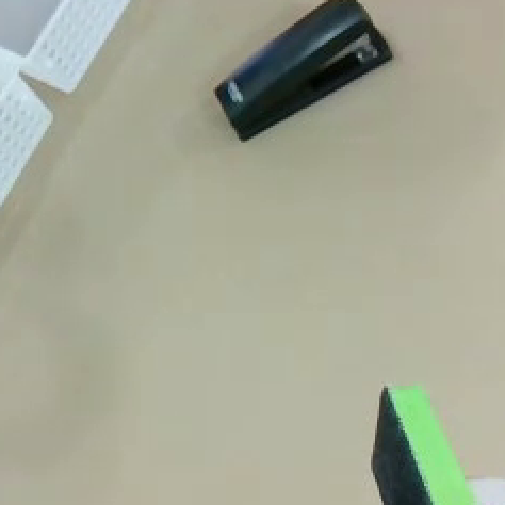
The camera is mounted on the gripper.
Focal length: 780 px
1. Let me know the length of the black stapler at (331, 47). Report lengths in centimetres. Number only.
11.2
